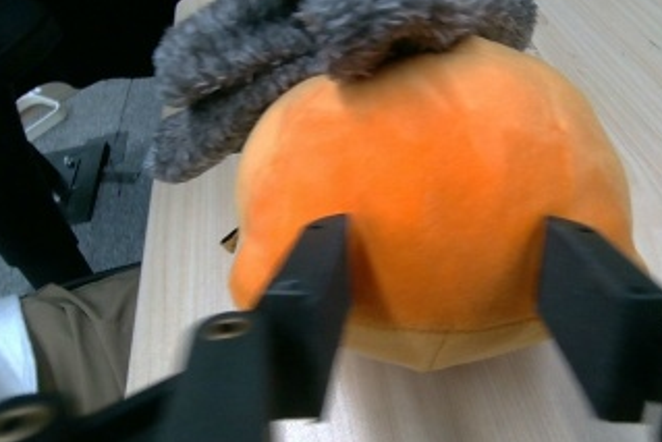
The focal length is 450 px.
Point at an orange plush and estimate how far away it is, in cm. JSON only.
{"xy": [453, 148], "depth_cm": 9.3}
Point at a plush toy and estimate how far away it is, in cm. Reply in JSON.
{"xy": [426, 133], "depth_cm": 9.4}
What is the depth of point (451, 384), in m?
0.178
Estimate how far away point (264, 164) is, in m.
0.108
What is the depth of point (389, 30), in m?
0.095
